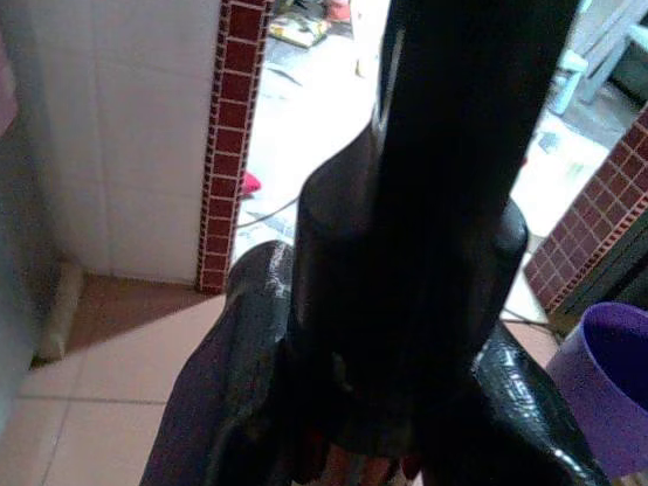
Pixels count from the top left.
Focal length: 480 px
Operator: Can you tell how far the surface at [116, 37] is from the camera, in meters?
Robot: Approx. 0.715 m.
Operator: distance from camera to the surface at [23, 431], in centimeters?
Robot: Approx. 77.4 cm.
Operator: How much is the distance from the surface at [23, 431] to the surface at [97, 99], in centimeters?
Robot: Approx. 56.3 cm.
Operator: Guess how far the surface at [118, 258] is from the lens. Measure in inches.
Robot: Approx. 39.4 in.
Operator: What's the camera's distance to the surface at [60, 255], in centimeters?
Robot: Approx. 97.8 cm.
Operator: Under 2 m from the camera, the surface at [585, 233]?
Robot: Yes.
